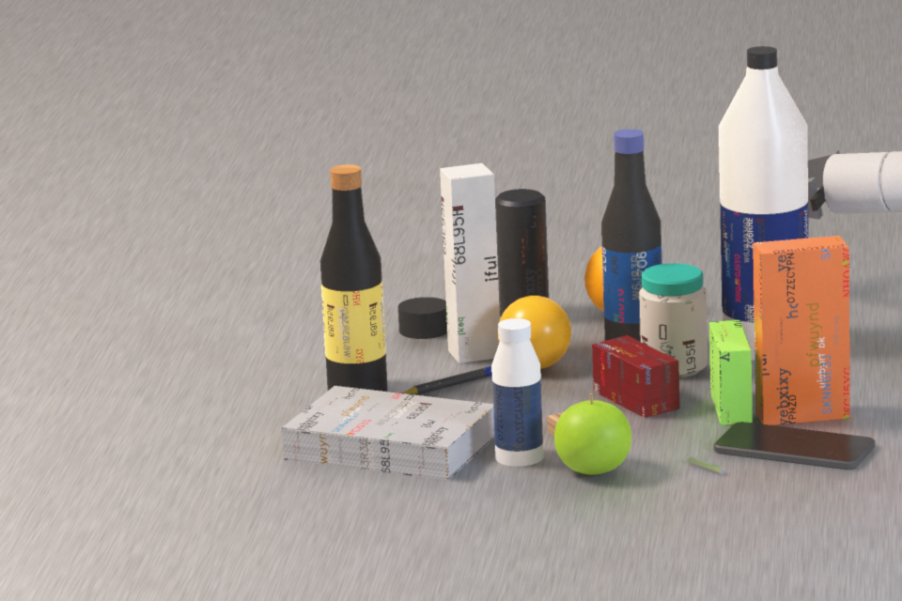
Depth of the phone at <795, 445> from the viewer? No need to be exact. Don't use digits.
three hundred twenty-nine centimetres
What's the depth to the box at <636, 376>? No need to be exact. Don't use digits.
three hundred thirty-nine centimetres
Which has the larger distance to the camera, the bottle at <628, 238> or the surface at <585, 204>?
the surface at <585, 204>
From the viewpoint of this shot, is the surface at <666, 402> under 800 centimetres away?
yes
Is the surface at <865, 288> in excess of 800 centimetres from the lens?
no
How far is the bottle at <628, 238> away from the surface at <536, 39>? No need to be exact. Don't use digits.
one hundred twenty-seven centimetres
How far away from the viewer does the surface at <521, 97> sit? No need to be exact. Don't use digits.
four hundred forty-eight centimetres
